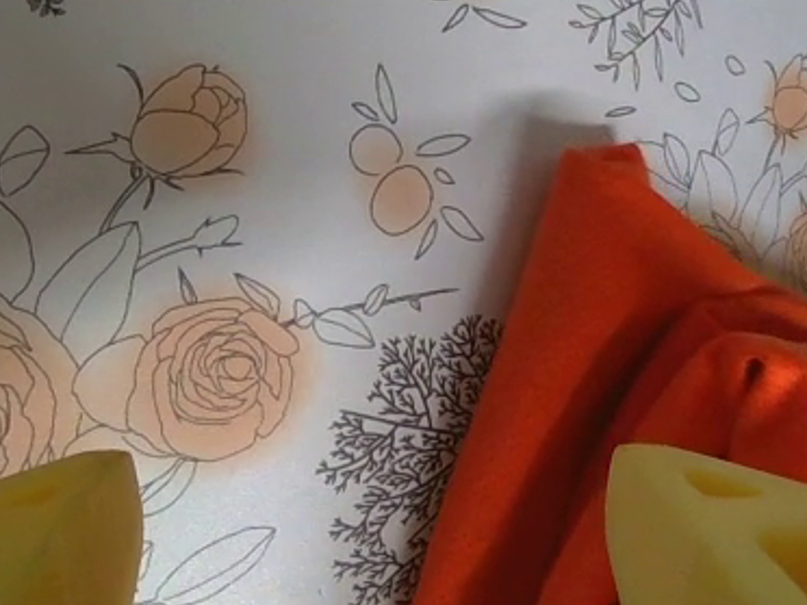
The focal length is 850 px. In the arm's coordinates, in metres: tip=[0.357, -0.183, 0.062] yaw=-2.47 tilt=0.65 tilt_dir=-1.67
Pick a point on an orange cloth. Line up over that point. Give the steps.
Orange cloth: pixel (643, 337)
Going straight down, the gripper lands at: (239, 393)
Gap right in the image ≈ 0.062 m
Gap up in the image ≈ 0.007 m
Image right, in the arm's axes = (cos(yaw), sin(yaw)) = (cos(-2.47), sin(-2.47)) = (-0.783, -0.622)
Image up, in the arm's axes = (-sin(yaw), cos(yaw)) = (0.622, -0.783)
Move = gap right × image right + gap up × image up = 0.062 × (-0.783, -0.622) + 0.007 × (0.622, -0.783) = (-0.044, -0.044) m
Goal = tip + move = (0.357, -0.183) + (-0.044, -0.044) = (0.313, -0.227) m
Length of the move = √((-0.044)² + (-0.044)²) = 0.062 m
Lined up before moving (within 0.02 m)? 0.062 ≥ 0.02, so no
